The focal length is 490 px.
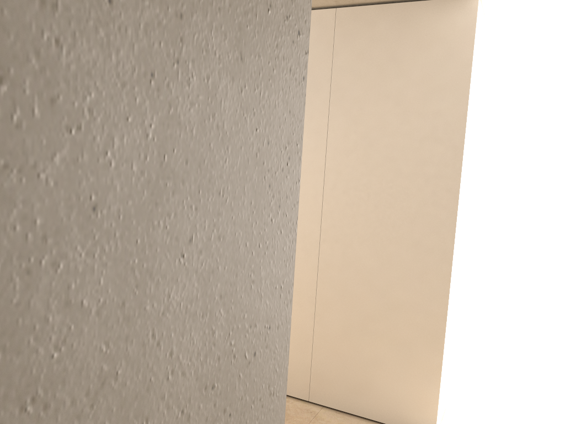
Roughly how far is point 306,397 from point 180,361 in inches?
120

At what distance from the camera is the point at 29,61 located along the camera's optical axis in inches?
8.7

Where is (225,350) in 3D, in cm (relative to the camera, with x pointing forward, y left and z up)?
(40, 5, -11)

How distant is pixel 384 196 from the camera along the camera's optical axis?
113 inches

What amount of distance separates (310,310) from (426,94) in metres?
1.49

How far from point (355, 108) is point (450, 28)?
0.66 metres

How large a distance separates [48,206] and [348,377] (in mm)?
3046

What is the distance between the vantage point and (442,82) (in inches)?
106

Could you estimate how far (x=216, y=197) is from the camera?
37cm

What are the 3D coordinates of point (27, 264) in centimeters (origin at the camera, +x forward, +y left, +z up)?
(23, 12, -2)

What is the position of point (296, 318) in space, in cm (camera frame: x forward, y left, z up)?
(319, -9, -69)

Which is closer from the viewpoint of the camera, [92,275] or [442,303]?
[92,275]

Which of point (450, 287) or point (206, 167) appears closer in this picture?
point (206, 167)

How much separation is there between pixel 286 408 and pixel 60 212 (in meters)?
3.12

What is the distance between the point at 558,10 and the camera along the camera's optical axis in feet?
9.11

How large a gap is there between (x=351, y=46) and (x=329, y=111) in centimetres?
40

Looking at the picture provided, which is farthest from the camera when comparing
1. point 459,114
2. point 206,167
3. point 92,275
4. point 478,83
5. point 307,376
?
point 307,376

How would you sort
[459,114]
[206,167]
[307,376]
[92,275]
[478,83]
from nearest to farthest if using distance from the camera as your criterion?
[92,275]
[206,167]
[459,114]
[478,83]
[307,376]

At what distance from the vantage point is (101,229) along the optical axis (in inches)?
10.6

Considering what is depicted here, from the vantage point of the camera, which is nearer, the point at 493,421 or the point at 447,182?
the point at 447,182

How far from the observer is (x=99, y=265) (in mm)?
271

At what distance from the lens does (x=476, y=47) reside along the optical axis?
272 centimetres

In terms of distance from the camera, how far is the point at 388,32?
280 cm
